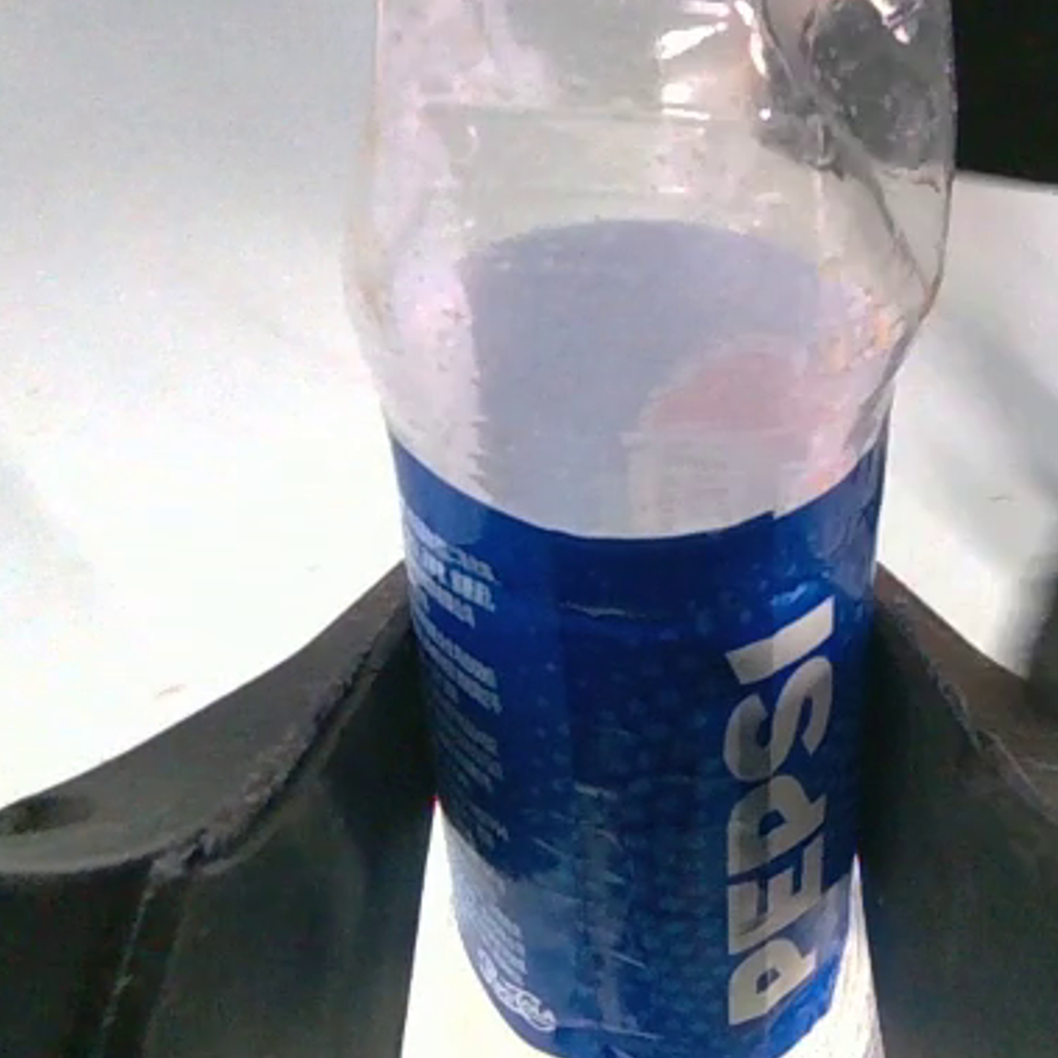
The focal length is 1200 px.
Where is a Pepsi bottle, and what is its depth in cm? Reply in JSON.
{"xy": [649, 227], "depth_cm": 8.2}
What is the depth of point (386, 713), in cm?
10.2
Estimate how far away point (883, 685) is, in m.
0.110
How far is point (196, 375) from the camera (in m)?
0.390
